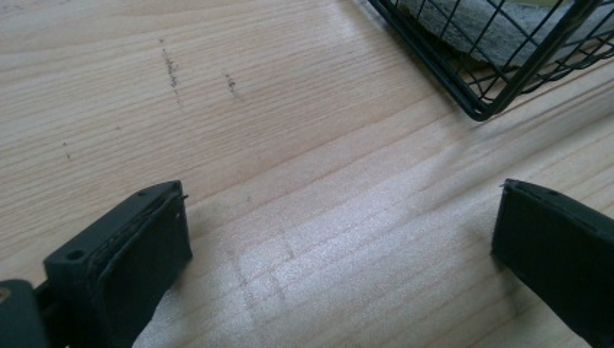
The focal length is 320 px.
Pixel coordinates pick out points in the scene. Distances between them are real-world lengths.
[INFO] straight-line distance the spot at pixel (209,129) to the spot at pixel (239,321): 2.7 inches
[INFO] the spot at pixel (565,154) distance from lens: 4.4 inches
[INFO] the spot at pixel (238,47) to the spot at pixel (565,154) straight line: 5.3 inches
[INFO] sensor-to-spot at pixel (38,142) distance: 4.5 inches
